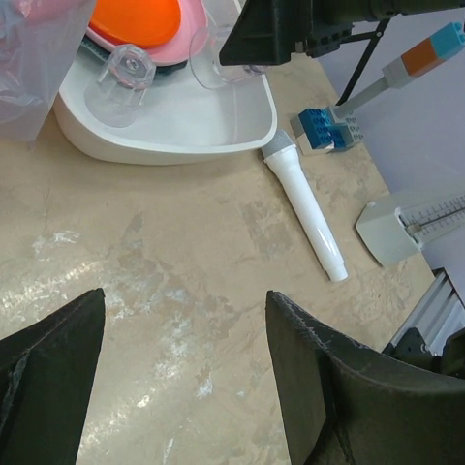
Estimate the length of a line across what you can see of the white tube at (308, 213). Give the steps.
Actual size ≈ 20.4 cm
Edge pixels: (279, 151), (340, 280)
Size in pixels = √((340 - 279)² + (280 - 151)²) = 143 px
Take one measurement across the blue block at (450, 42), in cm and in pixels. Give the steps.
Actual size ≈ 3.7 cm
Edge pixels: (441, 28), (457, 52)
Size in pixels = √((457 - 441)² + (52 - 28)²) = 29 px
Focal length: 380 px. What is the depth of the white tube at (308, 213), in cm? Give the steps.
Distance = focal length · actual size / size in pixels = 380 · 20.4 / 143 = 54.2 cm
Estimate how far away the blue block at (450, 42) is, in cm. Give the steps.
Distance = focal length · actual size / size in pixels = 380 · 3.7 / 29 = 48.5 cm
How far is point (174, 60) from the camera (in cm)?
46.1
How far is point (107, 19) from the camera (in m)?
0.43
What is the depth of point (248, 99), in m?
0.50
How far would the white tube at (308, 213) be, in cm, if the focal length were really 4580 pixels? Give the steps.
Distance = focal length · actual size / size in pixels = 4580 · 20.4 / 143 = 653.4 cm
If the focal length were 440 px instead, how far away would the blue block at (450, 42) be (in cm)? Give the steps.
Distance = focal length · actual size / size in pixels = 440 · 3.7 / 29 = 56.1 cm
